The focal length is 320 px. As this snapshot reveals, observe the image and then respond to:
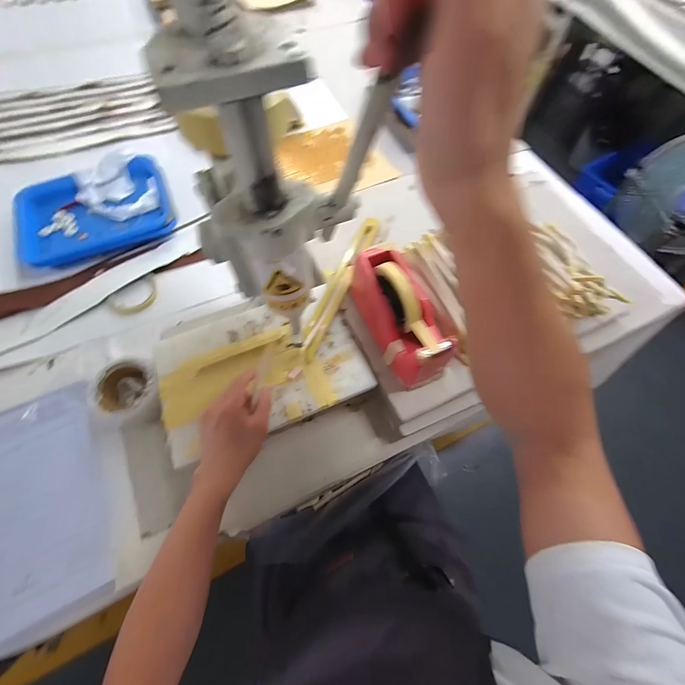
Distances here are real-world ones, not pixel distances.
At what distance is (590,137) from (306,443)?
222.8cm

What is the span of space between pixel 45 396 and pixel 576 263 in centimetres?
84.5

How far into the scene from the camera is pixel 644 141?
152.4 centimetres

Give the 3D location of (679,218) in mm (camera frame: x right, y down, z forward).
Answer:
(1146, -422, 1074)

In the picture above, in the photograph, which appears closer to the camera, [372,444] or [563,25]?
[372,444]

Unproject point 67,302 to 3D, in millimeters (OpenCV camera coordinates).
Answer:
(-499, -73, 572)

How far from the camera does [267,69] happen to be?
0.17 m

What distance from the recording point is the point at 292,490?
48.0cm

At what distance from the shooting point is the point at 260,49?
17.3 cm

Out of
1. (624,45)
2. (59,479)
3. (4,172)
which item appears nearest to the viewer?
(59,479)

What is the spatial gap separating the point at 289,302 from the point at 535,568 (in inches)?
12.18

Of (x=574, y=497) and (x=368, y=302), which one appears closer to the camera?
(x=574, y=497)

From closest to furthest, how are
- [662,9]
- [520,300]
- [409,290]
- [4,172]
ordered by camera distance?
[520,300] → [409,290] → [4,172] → [662,9]

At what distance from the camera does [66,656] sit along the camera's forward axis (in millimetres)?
884

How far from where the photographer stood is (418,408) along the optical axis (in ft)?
1.53

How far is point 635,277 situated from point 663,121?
5.097 ft

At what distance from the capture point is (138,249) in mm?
627

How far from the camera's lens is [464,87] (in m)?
0.13

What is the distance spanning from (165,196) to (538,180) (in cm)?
78.4

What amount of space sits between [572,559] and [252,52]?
1.195 feet

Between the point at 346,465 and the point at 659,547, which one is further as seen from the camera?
the point at 659,547

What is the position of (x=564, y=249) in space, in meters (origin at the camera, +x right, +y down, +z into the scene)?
(0.346, -0.144, 0.491)

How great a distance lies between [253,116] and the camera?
186 mm
